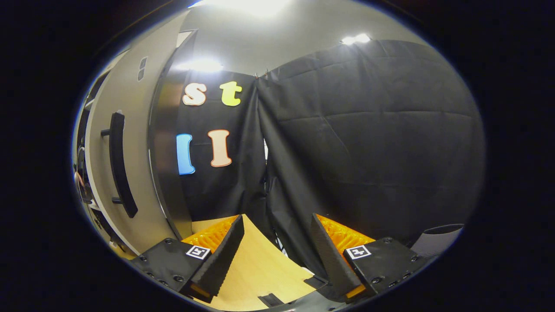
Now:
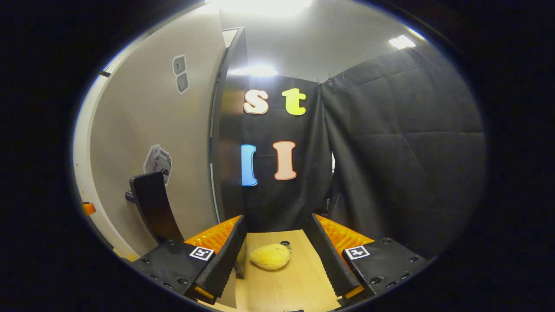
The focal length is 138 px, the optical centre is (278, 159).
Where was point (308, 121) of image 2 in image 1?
[242, 111]
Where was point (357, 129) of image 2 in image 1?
[284, 115]
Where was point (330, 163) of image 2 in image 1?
[263, 148]
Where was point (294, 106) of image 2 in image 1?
[230, 97]
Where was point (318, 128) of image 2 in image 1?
[252, 117]
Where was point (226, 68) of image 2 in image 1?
[171, 64]
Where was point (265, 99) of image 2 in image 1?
[203, 91]
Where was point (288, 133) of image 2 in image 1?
[222, 122]
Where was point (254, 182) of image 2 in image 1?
[191, 170]
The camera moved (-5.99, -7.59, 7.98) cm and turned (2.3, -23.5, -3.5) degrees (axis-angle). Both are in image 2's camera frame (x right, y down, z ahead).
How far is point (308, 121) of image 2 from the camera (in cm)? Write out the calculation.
In image 1: (242, 111)
Lens distortion: too large to triangulate
Depth: about 105.3 cm
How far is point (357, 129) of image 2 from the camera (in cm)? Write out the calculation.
In image 1: (284, 115)
Lens distortion: too large to triangulate
Depth: about 70.6 cm
